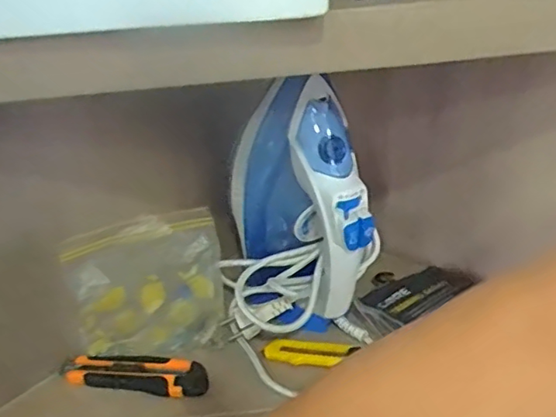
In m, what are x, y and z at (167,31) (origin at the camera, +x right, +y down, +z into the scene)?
(-0.065, -0.105, 0.339)

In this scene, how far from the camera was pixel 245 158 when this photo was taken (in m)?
0.556

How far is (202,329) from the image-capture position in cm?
59.6

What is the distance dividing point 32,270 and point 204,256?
0.166 m

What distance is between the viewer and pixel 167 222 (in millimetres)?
590

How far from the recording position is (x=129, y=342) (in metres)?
0.599

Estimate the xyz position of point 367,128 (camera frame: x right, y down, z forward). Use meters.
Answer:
(0.094, -0.085, 0.604)

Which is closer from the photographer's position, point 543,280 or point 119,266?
point 543,280

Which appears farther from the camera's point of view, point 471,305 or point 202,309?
point 202,309

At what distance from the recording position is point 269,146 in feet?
1.749

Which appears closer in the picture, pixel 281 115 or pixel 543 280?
pixel 543 280

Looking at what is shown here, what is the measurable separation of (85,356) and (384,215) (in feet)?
1.250

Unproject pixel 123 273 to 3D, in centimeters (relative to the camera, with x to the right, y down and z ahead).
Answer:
(-15.8, 6.6, 58.4)

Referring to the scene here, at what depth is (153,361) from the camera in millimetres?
569

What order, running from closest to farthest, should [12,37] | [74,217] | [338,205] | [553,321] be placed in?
[553,321] < [12,37] < [338,205] < [74,217]

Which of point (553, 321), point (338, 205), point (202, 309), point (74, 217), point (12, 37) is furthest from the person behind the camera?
point (202, 309)

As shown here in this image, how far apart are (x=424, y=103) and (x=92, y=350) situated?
1.365ft

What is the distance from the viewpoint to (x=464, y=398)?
25.8 centimetres

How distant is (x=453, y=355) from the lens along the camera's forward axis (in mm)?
262

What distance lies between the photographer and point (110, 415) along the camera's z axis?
0.527 meters

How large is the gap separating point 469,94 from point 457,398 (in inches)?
13.85

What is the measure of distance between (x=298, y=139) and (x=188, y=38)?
0.185m

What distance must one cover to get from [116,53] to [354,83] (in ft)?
0.852
